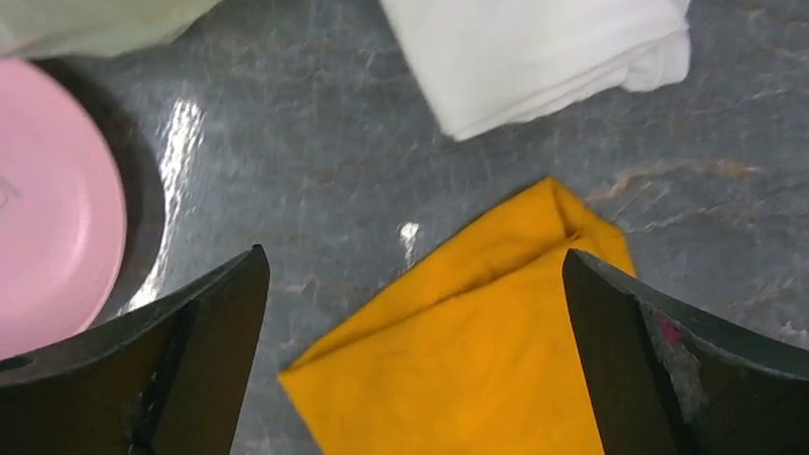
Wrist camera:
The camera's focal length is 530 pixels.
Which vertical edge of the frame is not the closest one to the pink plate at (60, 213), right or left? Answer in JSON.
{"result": "right"}
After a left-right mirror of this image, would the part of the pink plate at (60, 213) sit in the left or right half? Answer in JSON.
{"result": "right"}
